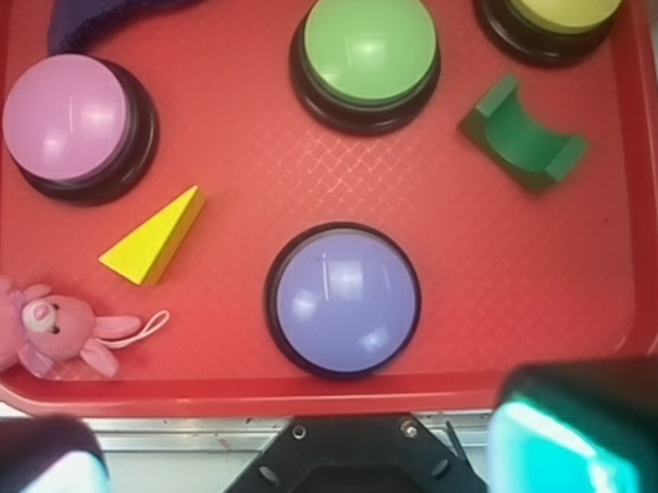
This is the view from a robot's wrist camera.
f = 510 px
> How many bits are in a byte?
Eight bits.
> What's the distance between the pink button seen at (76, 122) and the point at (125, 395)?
About 163 millimeters
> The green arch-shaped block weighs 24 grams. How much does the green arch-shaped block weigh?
The green arch-shaped block weighs 24 grams.
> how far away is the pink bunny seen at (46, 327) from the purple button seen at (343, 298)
About 169 millimeters
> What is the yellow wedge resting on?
The yellow wedge is resting on the red tray.
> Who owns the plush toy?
Can't tell from the photo.
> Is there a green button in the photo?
Yes, there is a green button with a black base.
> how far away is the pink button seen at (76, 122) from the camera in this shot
About 282 millimeters
